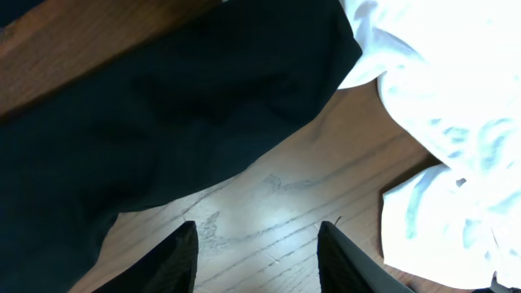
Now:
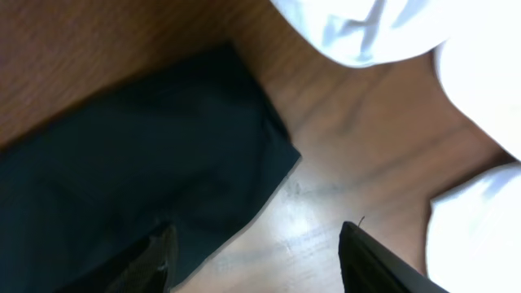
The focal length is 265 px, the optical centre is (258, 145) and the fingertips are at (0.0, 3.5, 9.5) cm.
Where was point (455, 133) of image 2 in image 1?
[396, 141]
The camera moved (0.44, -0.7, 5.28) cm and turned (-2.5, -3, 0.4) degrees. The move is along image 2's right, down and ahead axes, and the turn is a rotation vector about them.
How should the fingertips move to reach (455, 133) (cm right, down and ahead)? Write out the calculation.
Match in image 1: (396, 141)
Lens distortion: small
Corrected for the turn = (396, 141) rotated by (2.5, 3, -0.4) degrees = (414, 128)
Shift in x = 414 - 455 = -41 px
Pixels from centre = 414 - 258 = 156 px
Depth = (focal length * move right - pixels from centre * move ahead) / shift = (265 * 0.44 - 156 * 5.28) / (-41) = (116.6 - 823.68) / (-41) = -707.08 / (-41) = 17.2 cm
Right of the camera ~ 13.0 cm
Down from the camera ~ -0.8 cm
Offset = (right, down, depth) - fingertips = (13.0, -0.8, 17.2) - (0.0, 3.5, 9.5) = (13.0, -4.3, 7.7) cm
Between the fingers? no
